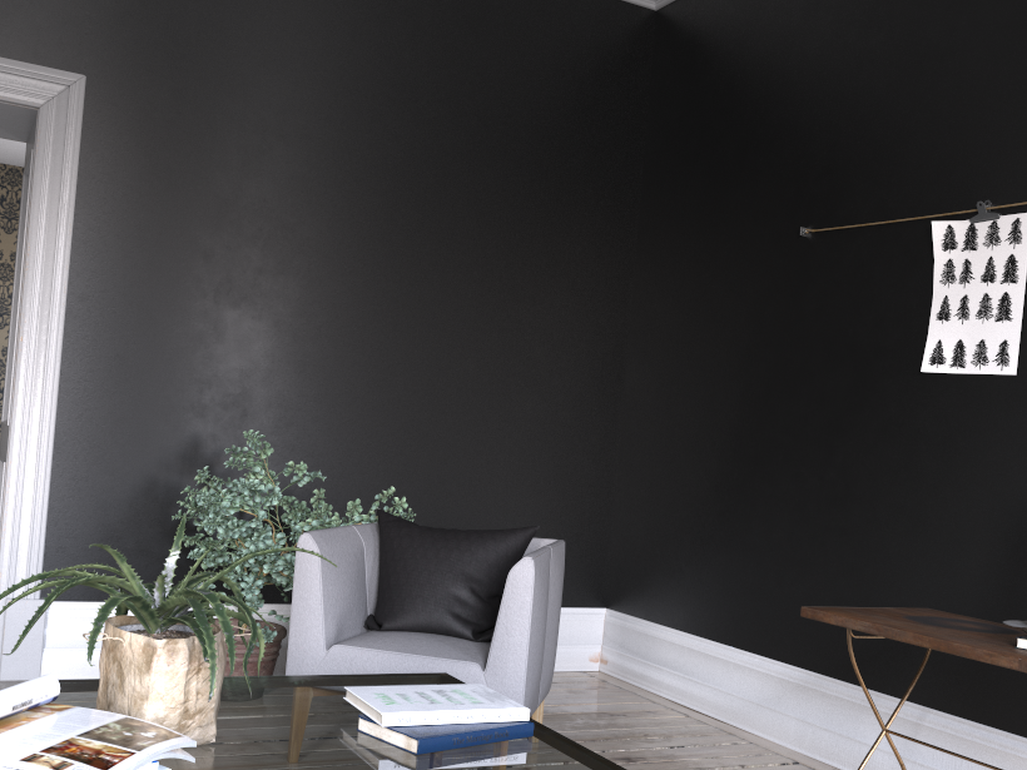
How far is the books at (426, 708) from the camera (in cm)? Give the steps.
Edge pixels: (355, 707), (520, 703)
Actual size ≈ 32.5 cm
Size in the image = √((520 - 355)² + (707 - 703)²) = 165 px
Focal length ≈ 1110 px
Distance = focal length × actual size / size in the image = 1110 × 32.5 / 165 = 218.6 cm
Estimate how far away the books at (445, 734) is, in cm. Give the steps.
Edge pixels: (358, 730), (532, 736)
Actual size ≈ 33.3 cm
Size in the image = √((532 - 358)² + (736 - 730)²) = 174 px
Distance = focal length × actual size / size in the image = 1110 × 33.3 / 174 = 212.4 cm
